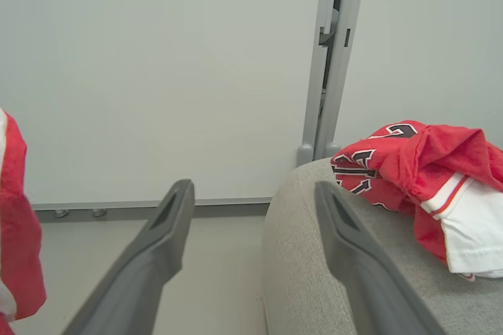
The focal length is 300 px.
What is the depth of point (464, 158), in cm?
26.3
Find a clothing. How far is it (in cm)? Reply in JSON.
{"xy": [426, 170], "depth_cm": 26.6}
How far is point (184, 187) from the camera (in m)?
0.10
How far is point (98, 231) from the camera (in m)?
0.81
